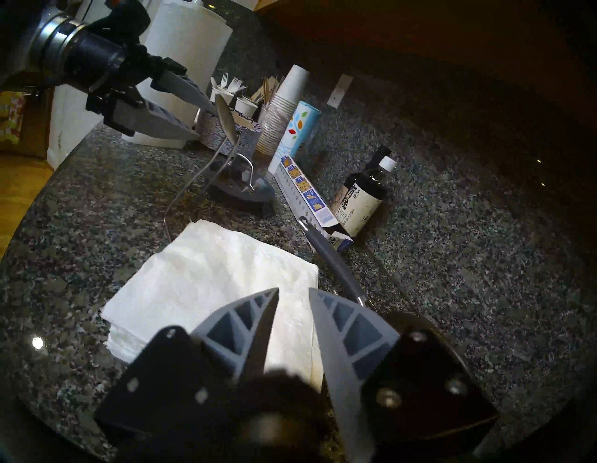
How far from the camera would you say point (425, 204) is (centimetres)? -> 44.6 centimetres from the camera.
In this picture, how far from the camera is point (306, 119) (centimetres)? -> Roughly 57.7 centimetres.
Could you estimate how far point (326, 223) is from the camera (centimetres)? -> About 40.3 centimetres.
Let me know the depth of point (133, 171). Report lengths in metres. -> Roughly 0.357 metres from the viewpoint.
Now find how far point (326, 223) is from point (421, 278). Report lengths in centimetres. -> They're about 22.6 centimetres apart.
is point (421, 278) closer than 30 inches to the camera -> Yes
